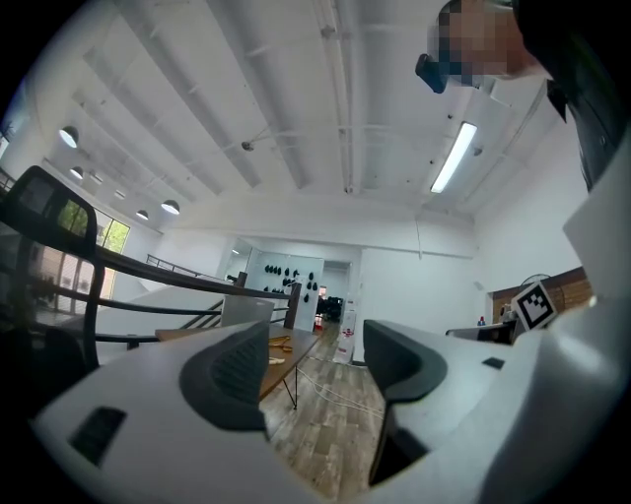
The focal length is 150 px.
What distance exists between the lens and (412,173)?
7.567 feet

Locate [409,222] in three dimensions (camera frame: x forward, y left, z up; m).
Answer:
(2.649, -1.902, 0.521)

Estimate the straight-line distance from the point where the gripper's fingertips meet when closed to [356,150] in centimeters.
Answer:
266.8

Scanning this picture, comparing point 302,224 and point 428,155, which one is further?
point 302,224

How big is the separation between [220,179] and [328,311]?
20.817 feet

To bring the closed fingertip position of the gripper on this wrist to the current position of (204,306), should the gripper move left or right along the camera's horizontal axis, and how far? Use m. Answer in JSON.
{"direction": "left", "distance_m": 1.880}

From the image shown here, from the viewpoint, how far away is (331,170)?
2.892 m

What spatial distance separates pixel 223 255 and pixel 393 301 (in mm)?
4147

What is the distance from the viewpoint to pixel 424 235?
8.204 feet

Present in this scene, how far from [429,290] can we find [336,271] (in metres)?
4.341

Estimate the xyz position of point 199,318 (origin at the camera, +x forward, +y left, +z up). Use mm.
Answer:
(1861, 1814, -1103)

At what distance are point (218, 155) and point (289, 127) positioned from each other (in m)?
1.965

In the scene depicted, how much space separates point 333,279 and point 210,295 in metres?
4.934

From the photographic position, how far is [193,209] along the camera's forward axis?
4304mm

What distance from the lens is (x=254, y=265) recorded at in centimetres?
512.4

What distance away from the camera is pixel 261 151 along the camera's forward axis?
272.7cm

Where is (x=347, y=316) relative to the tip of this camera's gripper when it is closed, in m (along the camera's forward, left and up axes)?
(3.160, -0.767, -1.550)

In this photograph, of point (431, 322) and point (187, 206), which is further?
point (187, 206)

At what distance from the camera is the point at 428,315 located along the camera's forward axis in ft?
6.911

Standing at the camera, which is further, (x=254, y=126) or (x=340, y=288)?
(x=340, y=288)

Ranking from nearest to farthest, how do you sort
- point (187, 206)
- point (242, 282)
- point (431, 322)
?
point (431, 322) → point (242, 282) → point (187, 206)

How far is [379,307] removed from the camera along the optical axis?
7.621 ft

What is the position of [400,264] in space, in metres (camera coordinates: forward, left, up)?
(2.477, -1.573, -0.284)

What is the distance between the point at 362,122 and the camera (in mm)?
1641

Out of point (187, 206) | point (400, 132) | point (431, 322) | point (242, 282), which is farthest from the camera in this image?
point (187, 206)

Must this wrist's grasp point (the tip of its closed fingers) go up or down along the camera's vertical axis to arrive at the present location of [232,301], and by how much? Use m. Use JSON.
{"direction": "down", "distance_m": 0.258}

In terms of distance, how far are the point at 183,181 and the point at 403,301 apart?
6.565 m
